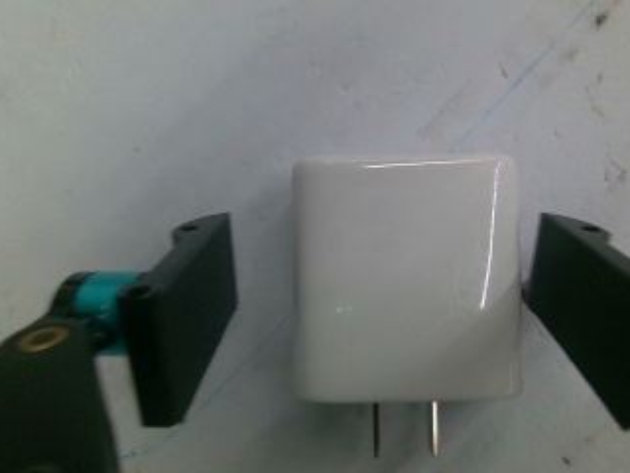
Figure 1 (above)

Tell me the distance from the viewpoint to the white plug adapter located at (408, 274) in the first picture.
Approx. 8.7 cm

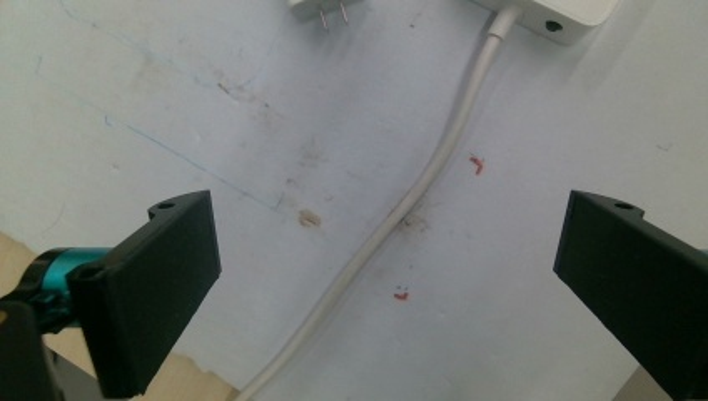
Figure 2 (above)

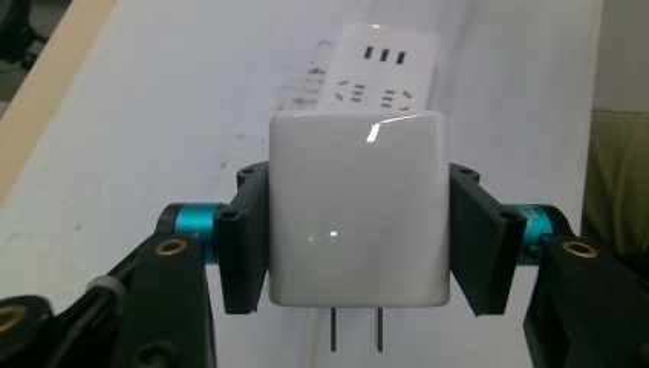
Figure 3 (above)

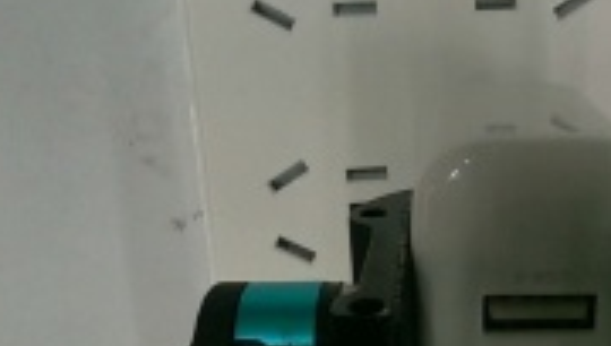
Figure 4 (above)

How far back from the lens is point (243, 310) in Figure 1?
Approx. 11.0 cm

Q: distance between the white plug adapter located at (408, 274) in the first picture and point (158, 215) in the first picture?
Approx. 6.6 cm

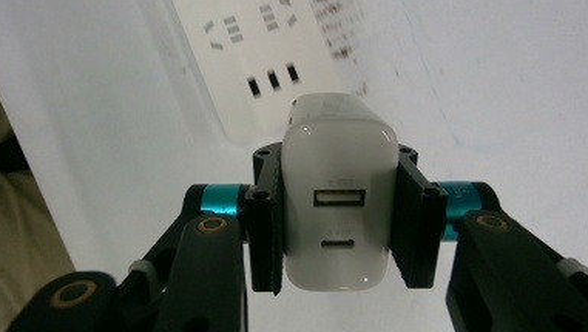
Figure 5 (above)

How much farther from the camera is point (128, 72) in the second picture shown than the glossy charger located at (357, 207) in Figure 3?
16.3 cm

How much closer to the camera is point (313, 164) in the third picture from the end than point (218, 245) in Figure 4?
5.1 cm

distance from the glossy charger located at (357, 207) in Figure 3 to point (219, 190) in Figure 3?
Approx. 22.9 cm

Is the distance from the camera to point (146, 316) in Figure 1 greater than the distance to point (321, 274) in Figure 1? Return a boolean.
False

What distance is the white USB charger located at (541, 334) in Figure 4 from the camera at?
Approx. 8.8 cm

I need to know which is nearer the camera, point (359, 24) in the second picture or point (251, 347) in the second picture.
Point (359, 24) in the second picture

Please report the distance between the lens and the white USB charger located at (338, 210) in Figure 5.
Approx. 9.4 cm

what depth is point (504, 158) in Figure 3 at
Approx. 27.1 cm

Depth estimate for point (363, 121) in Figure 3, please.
Approx. 9.1 cm

